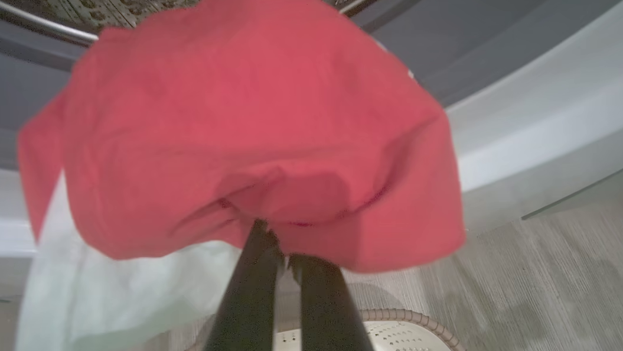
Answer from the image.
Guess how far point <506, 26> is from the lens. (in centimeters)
10.8 centimeters
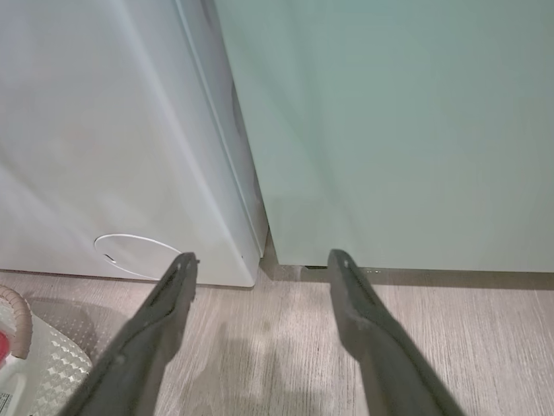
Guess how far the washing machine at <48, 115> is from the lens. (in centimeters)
17.7 centimeters
